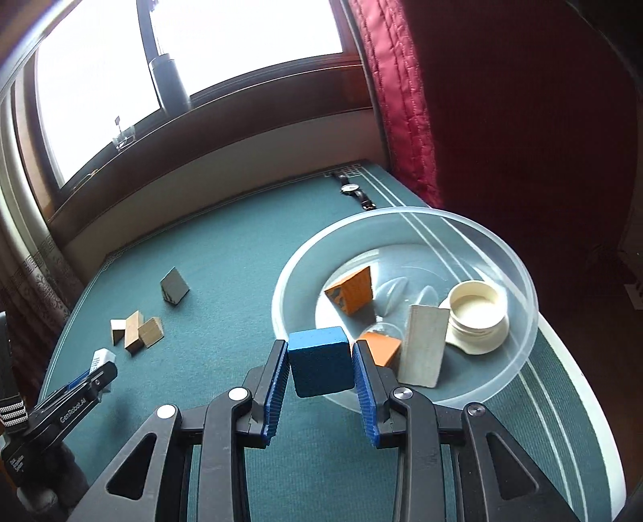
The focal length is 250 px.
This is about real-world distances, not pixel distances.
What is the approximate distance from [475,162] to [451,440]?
0.367 metres

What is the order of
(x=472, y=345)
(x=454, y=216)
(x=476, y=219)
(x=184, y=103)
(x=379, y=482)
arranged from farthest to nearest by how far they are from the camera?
1. (x=184, y=103)
2. (x=476, y=219)
3. (x=454, y=216)
4. (x=472, y=345)
5. (x=379, y=482)

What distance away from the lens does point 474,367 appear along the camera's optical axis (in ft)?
0.508

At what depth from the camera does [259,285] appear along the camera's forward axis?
10.90 inches

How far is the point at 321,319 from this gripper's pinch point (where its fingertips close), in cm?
9.4

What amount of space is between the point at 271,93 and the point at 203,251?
35.4cm

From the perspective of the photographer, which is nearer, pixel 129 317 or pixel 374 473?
pixel 374 473

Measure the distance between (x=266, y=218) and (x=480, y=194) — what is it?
0.354 metres

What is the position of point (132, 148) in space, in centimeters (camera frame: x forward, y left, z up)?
(38.5, 44.8, 31.4)

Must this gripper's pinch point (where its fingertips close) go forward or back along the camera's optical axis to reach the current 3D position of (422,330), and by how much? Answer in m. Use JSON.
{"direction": "forward", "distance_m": 0.029}

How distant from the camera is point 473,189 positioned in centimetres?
31.0

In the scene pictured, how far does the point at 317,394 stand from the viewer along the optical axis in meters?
0.116

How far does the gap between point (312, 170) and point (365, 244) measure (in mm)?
336

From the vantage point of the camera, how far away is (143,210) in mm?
490

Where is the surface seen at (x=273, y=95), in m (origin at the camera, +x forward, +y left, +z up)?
(0.402, 0.103, 0.391)

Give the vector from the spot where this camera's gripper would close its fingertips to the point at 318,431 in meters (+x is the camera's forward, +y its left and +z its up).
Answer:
(0.022, 0.004, -0.068)

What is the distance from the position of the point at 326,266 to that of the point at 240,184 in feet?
1.249

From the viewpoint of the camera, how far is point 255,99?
0.399 meters

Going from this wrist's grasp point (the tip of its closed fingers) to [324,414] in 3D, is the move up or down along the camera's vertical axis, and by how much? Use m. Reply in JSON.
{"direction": "down", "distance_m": 0.059}

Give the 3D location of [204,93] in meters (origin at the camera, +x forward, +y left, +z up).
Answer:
(0.422, 0.292, 0.464)

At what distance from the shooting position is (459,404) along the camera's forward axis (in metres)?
0.112

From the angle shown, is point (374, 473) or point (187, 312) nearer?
point (374, 473)

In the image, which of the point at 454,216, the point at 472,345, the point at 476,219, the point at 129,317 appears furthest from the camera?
the point at 476,219

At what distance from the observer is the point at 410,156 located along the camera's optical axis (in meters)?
0.359

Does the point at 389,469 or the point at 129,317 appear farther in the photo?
the point at 129,317

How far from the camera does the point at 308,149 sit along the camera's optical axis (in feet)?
1.621

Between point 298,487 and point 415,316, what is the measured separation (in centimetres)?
14.3
